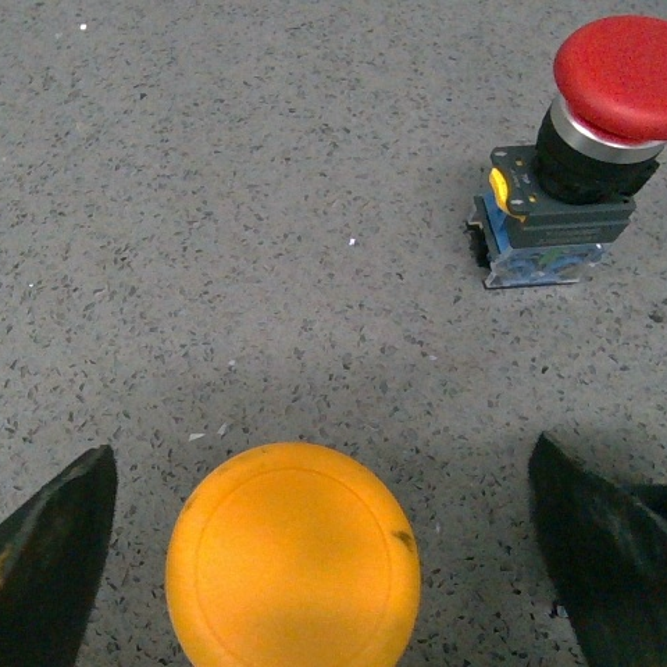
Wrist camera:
(1) Fingertips: closer than 1.4 centimetres to the yellow button at [293, 560]?
Solution: No
